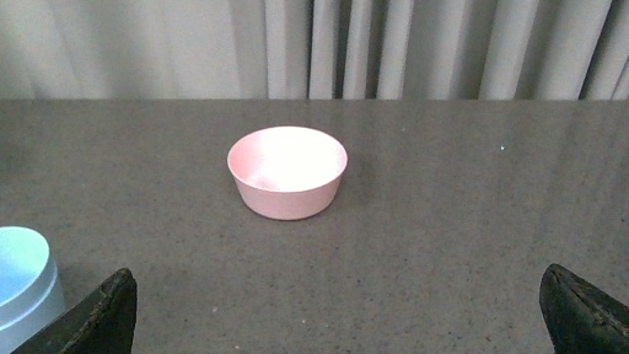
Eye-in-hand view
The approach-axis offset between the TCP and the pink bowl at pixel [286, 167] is 39.9 cm.
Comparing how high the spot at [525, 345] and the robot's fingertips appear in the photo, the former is lower.
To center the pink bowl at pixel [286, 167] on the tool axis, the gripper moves 2.0 cm left and 20.2 cm down.
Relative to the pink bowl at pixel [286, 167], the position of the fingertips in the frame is lower.
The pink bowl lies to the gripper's left.
